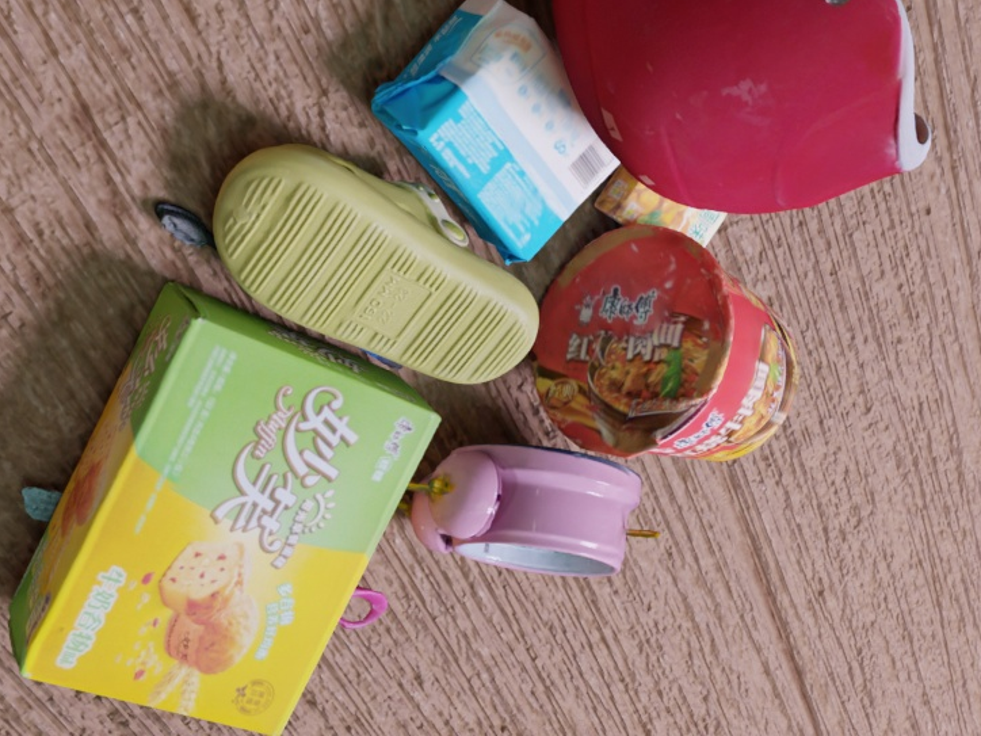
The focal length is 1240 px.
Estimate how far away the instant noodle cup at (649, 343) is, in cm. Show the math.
Endpoints: (532, 353), (795, 353)
True span ≈ 15.9 cm
Apparent span = 795 - 532 = 263 px
Distance from the camera = focal length · true span / apparent span = 1240 · 15.9 / 263 = 75.0 cm
